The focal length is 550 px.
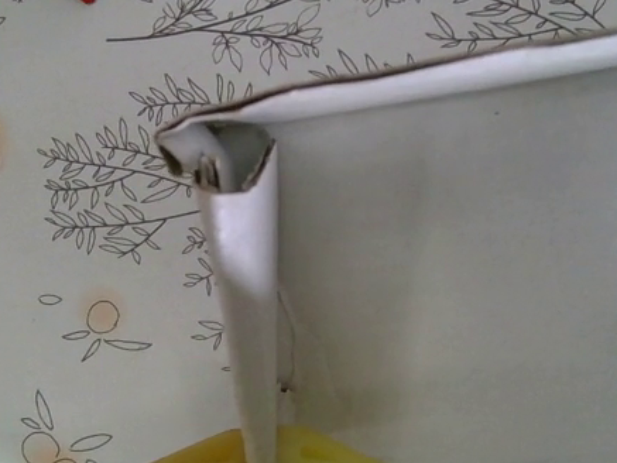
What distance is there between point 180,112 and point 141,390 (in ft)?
0.225

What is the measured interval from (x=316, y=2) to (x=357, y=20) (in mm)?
11

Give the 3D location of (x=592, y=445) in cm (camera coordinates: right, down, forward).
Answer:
(6.0, 4.5, 11.9)

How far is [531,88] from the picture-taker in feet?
0.402

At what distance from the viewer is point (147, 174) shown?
13.3cm

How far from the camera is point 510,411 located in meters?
0.120

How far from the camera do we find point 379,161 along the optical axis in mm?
122

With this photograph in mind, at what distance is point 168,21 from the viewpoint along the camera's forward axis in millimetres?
136

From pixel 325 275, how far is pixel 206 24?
2.70 inches

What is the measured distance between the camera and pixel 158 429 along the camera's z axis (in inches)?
5.02

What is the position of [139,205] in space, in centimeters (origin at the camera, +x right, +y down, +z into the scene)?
(-4.2, -0.6, 13.3)

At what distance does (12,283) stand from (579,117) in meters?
0.137

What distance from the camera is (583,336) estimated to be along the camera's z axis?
0.121 meters

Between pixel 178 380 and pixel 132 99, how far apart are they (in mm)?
70

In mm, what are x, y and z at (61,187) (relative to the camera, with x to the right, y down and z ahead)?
(-62, -11, 134)

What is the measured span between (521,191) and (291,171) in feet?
0.162

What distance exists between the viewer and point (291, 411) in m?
0.122

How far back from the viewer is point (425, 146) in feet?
0.399
